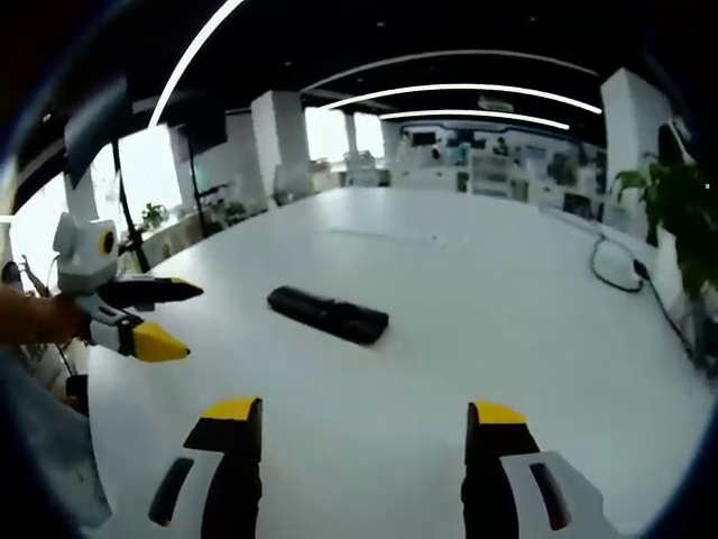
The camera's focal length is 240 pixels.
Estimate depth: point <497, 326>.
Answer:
0.21 metres.
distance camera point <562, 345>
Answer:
0.17 metres.
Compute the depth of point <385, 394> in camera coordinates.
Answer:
0.17 metres.
